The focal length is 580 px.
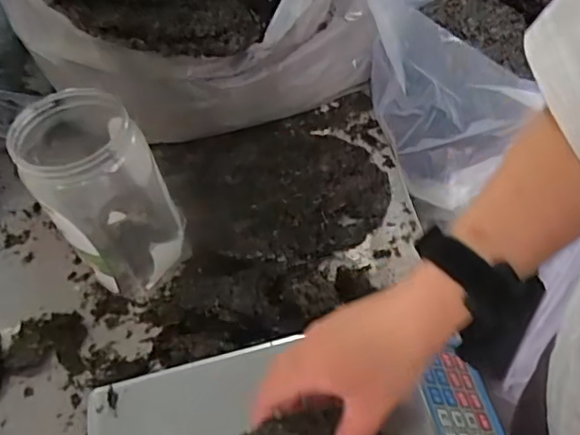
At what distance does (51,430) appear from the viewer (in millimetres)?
622

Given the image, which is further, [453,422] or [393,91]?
[393,91]

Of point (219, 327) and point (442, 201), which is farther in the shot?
point (442, 201)

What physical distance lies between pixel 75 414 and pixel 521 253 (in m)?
0.50

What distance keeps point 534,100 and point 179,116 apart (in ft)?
1.50

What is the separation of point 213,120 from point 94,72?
16.2cm

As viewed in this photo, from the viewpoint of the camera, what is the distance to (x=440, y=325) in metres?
0.33

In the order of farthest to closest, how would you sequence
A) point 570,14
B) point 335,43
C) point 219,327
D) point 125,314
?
point 335,43 > point 125,314 > point 219,327 > point 570,14

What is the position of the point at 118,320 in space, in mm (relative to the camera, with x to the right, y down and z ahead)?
(-198, 121, 698)

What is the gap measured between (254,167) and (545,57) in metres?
0.53

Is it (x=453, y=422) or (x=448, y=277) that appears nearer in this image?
(x=448, y=277)

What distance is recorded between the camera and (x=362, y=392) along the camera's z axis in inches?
13.14

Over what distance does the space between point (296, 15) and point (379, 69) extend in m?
0.17

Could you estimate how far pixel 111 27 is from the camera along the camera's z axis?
0.60 meters

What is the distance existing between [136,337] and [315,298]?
0.21 m

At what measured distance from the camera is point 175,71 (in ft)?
2.34

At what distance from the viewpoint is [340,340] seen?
351mm

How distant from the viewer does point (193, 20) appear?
0.64 m

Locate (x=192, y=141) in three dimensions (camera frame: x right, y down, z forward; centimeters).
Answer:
(-14.0, -11.0, 86.6)

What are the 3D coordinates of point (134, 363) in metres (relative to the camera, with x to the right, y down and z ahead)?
(-0.170, 0.161, 0.655)

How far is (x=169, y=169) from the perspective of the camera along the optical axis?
0.86m

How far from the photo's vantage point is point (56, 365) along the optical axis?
2.180ft

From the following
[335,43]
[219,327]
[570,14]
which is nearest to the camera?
[570,14]
